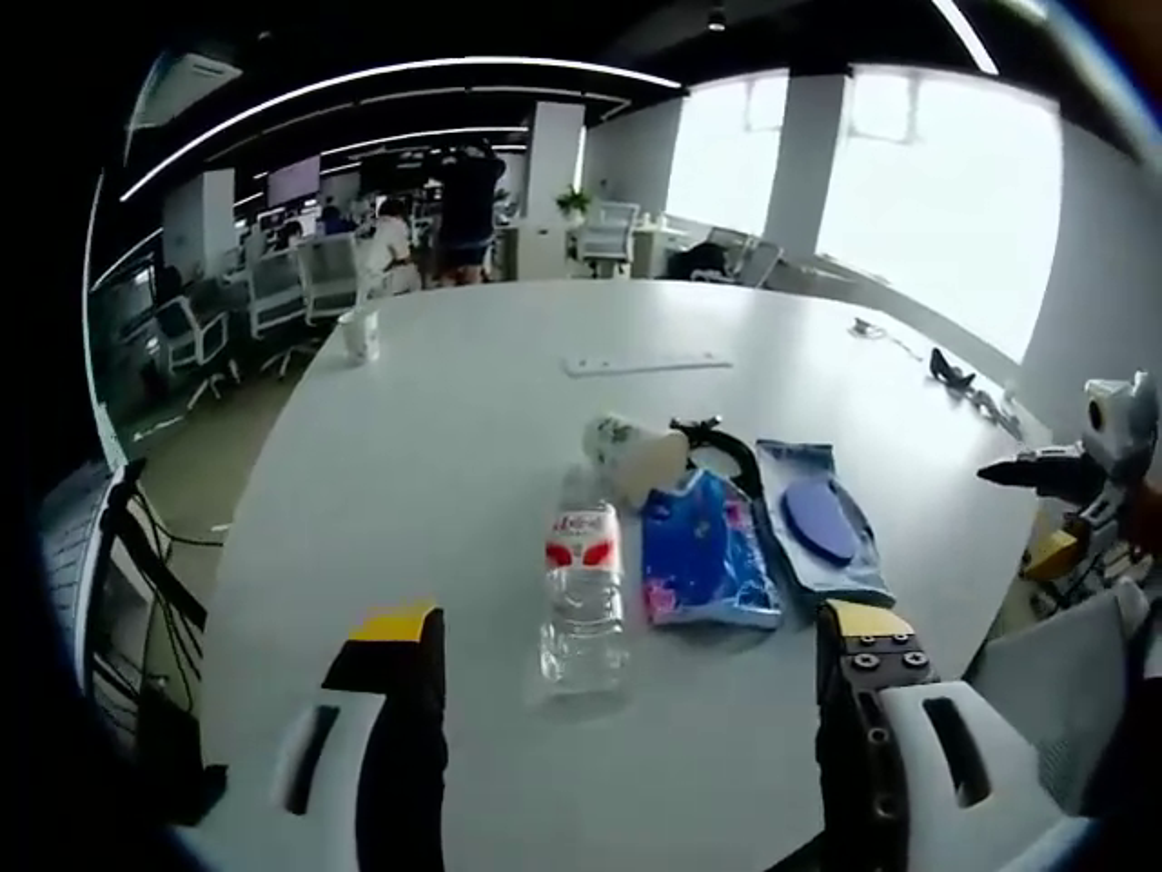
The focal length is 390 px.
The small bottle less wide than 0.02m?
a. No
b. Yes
a
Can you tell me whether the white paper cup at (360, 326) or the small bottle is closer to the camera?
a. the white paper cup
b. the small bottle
b
